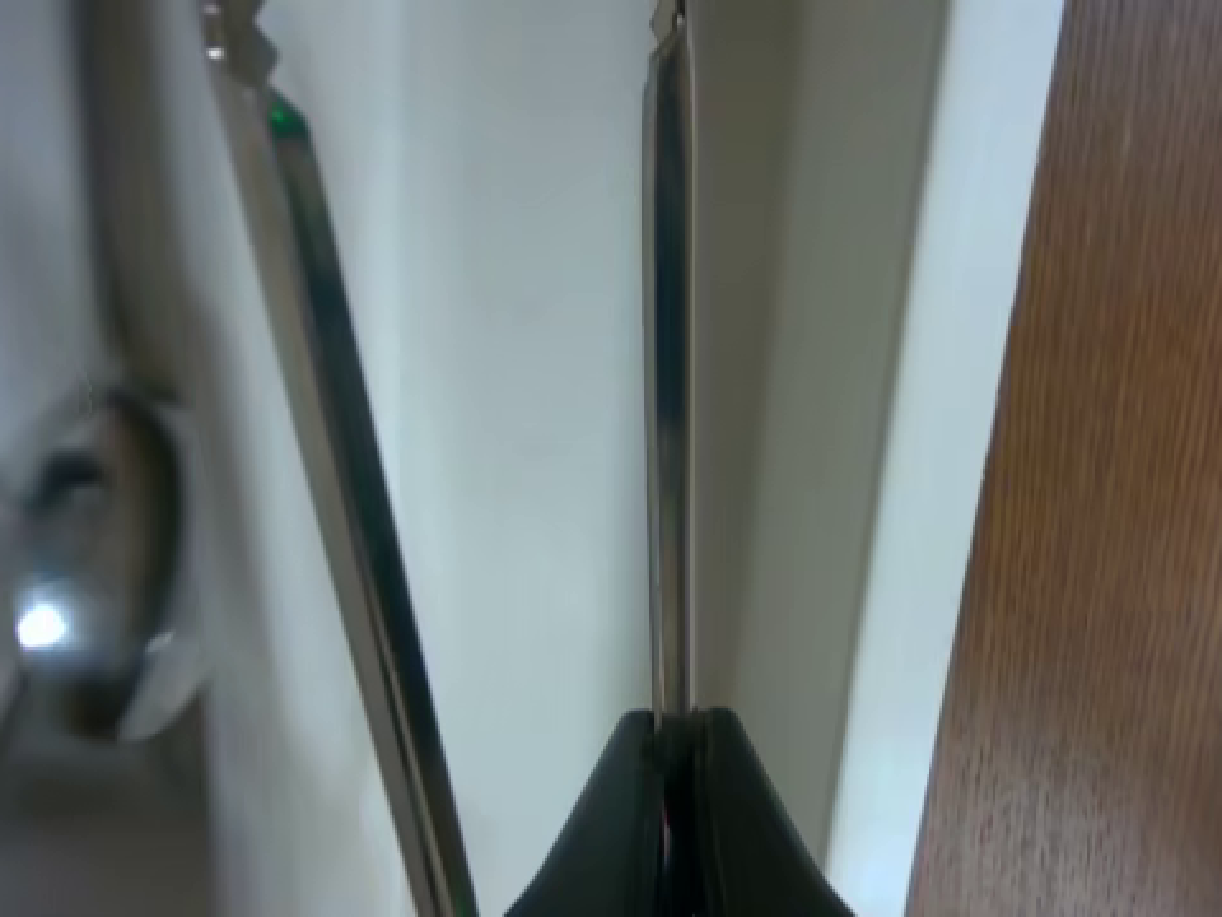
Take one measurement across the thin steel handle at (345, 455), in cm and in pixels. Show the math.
Physical size ≈ 1.4 cm
Opposite edges: (307, 465), (379, 448)
Apparent size = √((379 − 307)² + (465 − 448)²) = 74 px
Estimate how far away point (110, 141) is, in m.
0.139
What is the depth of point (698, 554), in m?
0.171
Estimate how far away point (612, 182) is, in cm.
15.2
